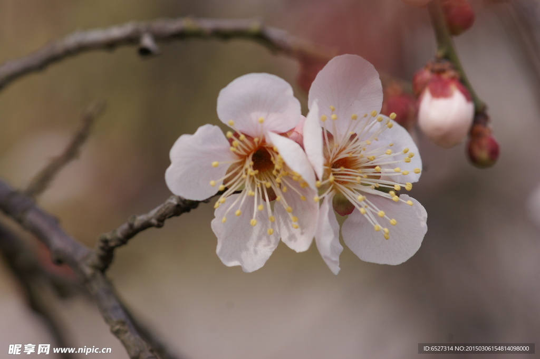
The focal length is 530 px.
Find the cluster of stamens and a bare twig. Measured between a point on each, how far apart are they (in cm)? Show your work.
Cluster of stamens: pixel (363, 166), depth: about 6.7 cm
Bare twig: pixel (137, 227), depth: about 6.7 cm
Gap in the image plane: about 2.9 cm
Depth gap = 6.7 - 6.7 = 0.0 cm
Distance = sqrt(gap in the image plane^2 + depth gap^2) = sqrt(2.9^2 + 0.0^2) = 2.9 cm
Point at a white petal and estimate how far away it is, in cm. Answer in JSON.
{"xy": [259, 105], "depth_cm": 6.1}
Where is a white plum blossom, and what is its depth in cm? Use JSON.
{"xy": [361, 168], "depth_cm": 6.7}
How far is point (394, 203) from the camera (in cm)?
6.6
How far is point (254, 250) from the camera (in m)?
0.06
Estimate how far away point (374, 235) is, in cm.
6.6
